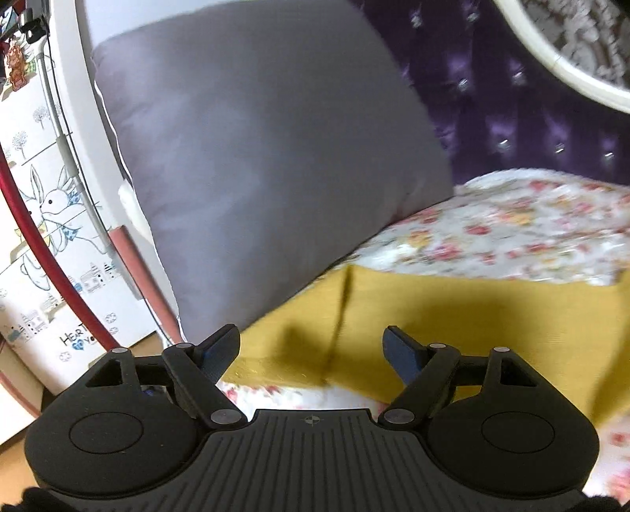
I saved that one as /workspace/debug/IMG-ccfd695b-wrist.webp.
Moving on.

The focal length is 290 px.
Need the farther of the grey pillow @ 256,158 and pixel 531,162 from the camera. pixel 531,162
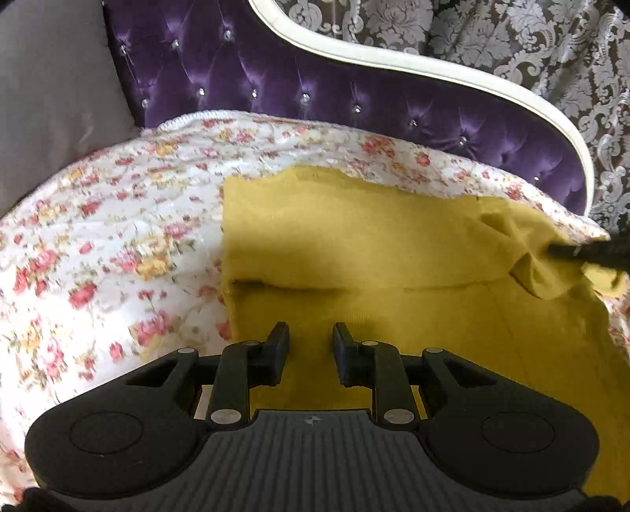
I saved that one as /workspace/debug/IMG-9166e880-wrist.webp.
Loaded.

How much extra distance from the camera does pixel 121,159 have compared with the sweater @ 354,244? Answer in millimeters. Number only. 83
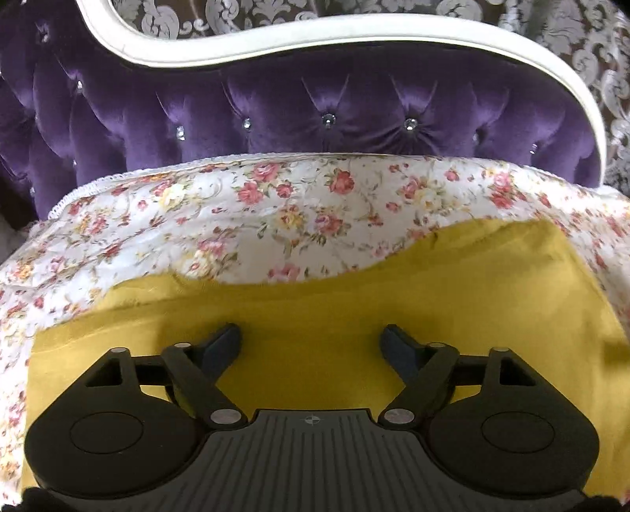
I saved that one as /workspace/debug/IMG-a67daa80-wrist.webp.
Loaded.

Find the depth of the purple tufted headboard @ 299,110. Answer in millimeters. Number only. 304
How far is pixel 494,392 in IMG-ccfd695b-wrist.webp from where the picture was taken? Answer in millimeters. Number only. 63
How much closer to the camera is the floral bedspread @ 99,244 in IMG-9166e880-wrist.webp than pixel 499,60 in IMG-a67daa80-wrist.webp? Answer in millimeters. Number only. 43
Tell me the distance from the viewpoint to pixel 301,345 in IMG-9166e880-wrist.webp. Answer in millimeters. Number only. 153
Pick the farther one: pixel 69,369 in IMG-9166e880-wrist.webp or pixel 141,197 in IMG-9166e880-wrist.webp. pixel 141,197 in IMG-9166e880-wrist.webp
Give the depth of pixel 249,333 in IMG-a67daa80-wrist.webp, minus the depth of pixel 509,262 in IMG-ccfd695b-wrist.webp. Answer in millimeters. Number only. -47
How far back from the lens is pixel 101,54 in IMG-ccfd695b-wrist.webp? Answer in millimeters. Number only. 199
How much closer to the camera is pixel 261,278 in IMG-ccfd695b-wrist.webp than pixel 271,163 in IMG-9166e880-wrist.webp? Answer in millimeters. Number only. 100
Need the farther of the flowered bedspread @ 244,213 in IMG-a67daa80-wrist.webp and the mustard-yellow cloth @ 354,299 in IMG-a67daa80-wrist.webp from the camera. flowered bedspread
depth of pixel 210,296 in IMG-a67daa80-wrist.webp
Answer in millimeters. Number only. 174
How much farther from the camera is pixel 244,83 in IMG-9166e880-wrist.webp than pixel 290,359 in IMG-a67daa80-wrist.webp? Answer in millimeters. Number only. 294
